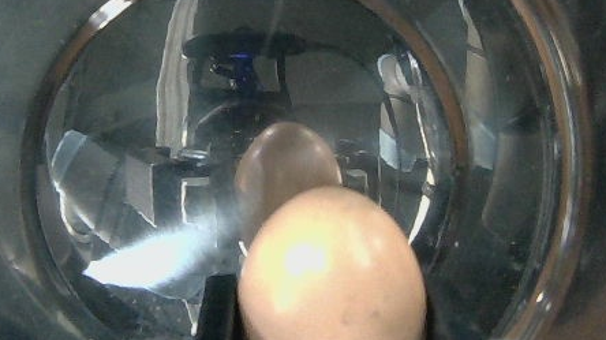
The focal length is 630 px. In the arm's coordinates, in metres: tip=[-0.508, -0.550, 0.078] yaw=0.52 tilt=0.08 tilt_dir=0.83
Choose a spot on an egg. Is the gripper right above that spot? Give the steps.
Egg: at (330, 284)
Spot straight below the gripper: (326, 312)
Offset right in the image ~ -0.003 m
Offset up in the image ~ 0.018 m
Image right, in the arm's axes = (cos(yaw), sin(yaw)) = (cos(0.52), sin(0.52)) = (0.868, 0.497)
Image up, in the arm's axes = (-sin(yaw), cos(yaw)) = (-0.497, 0.868)
Move = offset right * image right + offset up * image up = -0.003 * (0.868, 0.497) + 0.018 * (-0.497, 0.868) = (-0.012, 0.014) m
Goal = tip + move = (-0.508, -0.550) + (-0.012, 0.014) = (-0.520, -0.536) m
Distance to move = sqrt((-0.012)**2 + 0.014**2) = 0.018 m
Lined up (within 0.02 m)? 0.018 < 0.02, so yes
